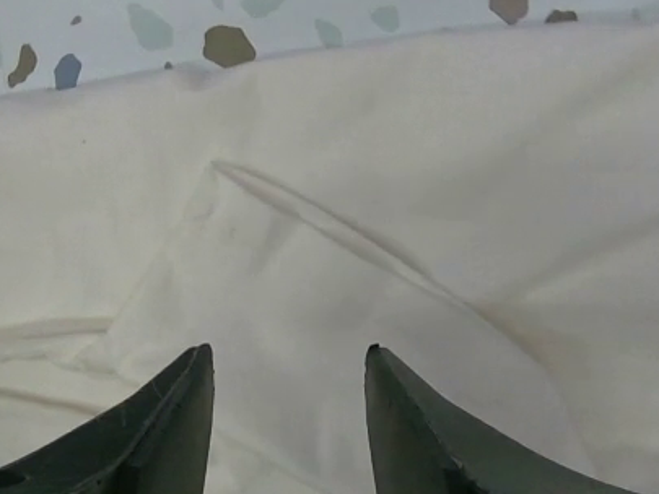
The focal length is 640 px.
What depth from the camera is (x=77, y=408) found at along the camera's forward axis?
27.3 cm

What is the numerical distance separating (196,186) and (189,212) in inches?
0.41

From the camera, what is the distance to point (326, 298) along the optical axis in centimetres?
23.6

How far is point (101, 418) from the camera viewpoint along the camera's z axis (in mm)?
98

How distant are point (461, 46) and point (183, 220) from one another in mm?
118

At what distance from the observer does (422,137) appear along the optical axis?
22.0cm

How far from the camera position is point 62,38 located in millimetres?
252

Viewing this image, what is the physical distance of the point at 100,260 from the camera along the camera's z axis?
0.260 m

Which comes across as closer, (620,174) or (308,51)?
(620,174)

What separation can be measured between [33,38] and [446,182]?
17.5 centimetres

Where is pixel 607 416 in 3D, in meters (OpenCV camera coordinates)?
(0.093, 0.057, 0.215)

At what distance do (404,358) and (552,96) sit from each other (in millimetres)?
100

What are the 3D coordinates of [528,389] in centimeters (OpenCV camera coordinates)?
(6.8, 4.9, 22.1)

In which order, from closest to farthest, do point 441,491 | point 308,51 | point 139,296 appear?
point 441,491, point 308,51, point 139,296

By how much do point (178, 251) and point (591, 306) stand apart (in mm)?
151

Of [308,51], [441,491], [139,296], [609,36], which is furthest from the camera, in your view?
[139,296]

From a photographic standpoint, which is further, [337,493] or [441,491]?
[337,493]

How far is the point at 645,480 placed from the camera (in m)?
0.214

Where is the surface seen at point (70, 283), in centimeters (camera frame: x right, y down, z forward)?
(-11.0, 1.6, 26.5)

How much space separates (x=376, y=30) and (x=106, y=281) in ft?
0.474

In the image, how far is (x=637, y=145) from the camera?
0.203 metres

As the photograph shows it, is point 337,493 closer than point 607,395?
No

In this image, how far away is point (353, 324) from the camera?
235 mm
